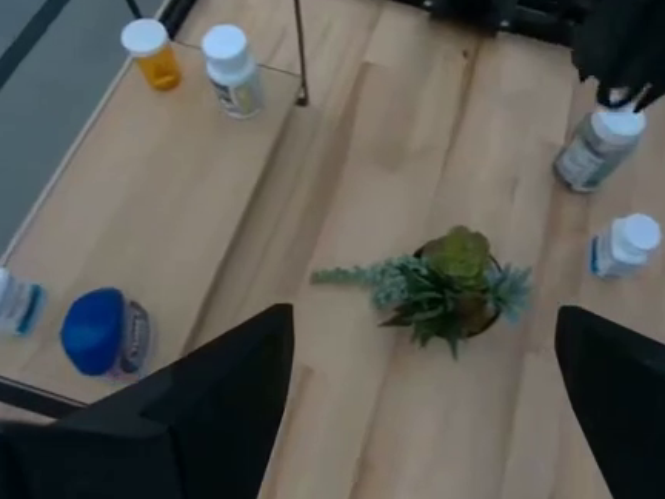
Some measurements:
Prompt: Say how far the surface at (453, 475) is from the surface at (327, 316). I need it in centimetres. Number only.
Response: 20.0

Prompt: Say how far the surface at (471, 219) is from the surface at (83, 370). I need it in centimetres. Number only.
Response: 41.0

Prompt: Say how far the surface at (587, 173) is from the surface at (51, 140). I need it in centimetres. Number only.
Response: 156.0

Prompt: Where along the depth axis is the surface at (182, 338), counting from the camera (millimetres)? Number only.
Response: 485

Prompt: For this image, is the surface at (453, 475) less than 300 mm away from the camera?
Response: Nope.

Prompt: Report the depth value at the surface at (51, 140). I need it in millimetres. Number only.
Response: 1588

